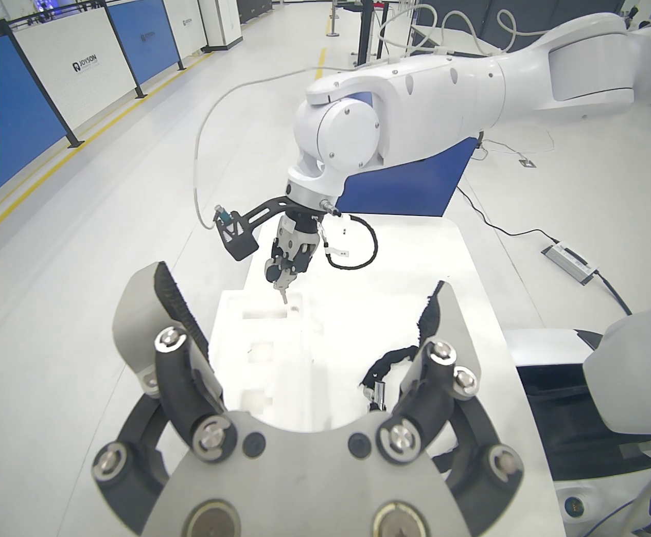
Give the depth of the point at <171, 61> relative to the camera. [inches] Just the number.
148
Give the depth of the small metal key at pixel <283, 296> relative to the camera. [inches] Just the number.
18
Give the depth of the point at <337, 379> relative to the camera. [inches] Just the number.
19
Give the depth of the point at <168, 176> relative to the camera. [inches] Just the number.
78
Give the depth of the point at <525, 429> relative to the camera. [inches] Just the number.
17
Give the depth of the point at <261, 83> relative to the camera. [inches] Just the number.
134
